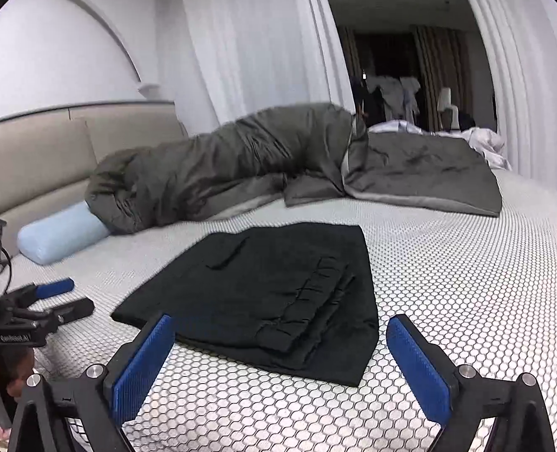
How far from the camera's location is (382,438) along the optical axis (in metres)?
0.13

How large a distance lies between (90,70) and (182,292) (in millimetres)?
2132

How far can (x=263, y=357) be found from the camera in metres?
0.22

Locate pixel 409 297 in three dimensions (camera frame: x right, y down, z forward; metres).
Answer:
(0.168, 0.089, 0.290)

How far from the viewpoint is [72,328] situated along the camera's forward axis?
1.022ft

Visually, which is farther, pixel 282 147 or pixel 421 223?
pixel 282 147

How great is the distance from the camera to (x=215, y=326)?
0.26 meters

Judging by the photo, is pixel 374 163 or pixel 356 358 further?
pixel 374 163

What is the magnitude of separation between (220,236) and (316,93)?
1.70 m

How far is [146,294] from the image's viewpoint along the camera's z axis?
33.3 centimetres

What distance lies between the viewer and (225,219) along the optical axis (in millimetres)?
818

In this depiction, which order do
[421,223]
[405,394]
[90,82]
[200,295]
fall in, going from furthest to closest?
[90,82], [421,223], [200,295], [405,394]

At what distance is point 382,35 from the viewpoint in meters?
3.24

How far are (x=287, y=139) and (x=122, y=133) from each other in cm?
130.1

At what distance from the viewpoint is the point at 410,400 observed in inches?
6.24

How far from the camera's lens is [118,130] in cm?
146.6

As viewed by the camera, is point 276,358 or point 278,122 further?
point 278,122

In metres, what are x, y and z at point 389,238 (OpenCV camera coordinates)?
(0.218, 0.021, 0.473)

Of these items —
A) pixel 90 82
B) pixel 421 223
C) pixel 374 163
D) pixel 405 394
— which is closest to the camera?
pixel 405 394

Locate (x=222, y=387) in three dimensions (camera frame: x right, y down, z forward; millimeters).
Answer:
(-54, 155, 210)

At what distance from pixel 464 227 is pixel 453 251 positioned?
0.436ft

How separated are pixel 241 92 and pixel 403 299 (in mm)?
2132

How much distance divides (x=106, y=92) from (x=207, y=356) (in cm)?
217.6
